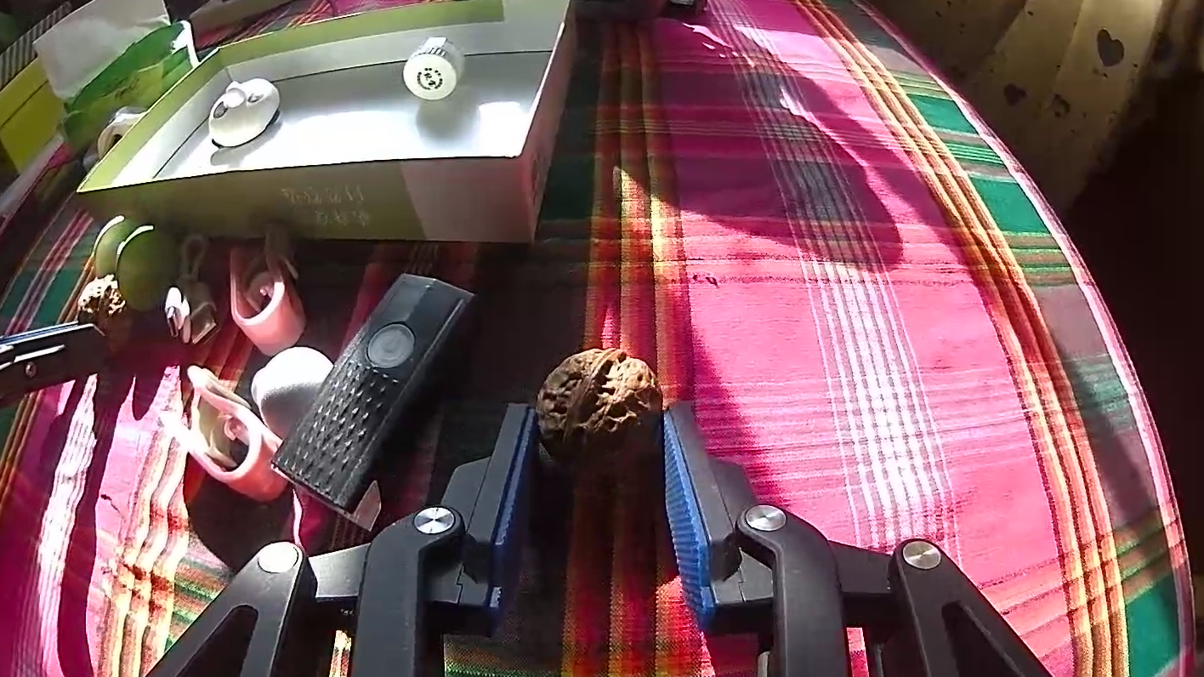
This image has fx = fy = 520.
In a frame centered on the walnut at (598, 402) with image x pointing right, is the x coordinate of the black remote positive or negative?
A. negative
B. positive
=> A
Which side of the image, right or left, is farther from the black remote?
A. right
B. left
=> A
